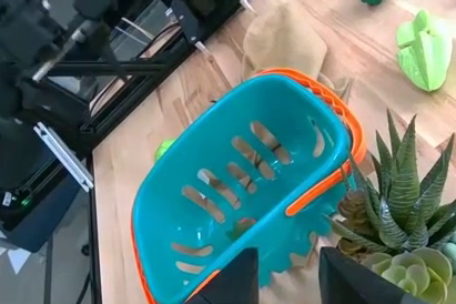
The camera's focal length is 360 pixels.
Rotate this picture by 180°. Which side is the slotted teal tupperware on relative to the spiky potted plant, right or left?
right
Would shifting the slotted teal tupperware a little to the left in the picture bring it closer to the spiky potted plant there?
no
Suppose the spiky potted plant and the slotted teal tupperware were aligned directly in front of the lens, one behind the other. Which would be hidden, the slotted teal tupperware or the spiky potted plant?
the slotted teal tupperware
